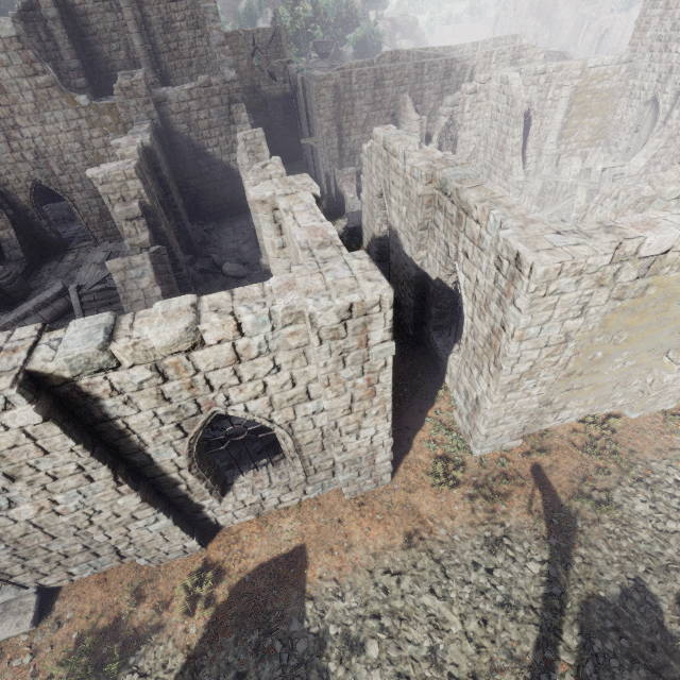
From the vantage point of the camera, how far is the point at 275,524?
28.7 feet

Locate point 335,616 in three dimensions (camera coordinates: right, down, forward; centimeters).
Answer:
(-10, 586, 720)

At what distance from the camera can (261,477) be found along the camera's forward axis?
26.7 feet

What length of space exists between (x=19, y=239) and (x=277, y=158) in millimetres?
17127

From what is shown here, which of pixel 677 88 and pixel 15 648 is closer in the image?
pixel 15 648

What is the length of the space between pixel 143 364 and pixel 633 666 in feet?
32.6

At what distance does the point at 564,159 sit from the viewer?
82.3ft

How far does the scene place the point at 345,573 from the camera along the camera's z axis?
25.5 ft

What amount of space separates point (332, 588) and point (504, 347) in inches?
254

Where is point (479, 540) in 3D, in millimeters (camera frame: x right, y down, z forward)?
(3262, 4676, 7938)

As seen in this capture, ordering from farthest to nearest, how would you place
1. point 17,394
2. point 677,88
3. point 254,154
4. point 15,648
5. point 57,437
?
point 677,88 > point 254,154 > point 15,648 > point 57,437 > point 17,394

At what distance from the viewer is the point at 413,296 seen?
38.7 feet

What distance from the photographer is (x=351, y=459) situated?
7621 mm

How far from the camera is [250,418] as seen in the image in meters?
6.34

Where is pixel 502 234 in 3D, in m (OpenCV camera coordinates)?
(2.94, -1.92, 6.17)

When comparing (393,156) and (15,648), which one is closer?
(15,648)

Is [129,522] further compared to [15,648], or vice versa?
[15,648]

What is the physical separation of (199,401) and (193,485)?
2655 mm

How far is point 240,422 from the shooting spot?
10.1 meters

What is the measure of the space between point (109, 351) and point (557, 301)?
23.3 ft

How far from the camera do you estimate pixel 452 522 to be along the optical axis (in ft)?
27.2

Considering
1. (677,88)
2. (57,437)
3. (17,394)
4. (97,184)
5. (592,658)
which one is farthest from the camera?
(677,88)

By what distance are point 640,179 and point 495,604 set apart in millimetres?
26752
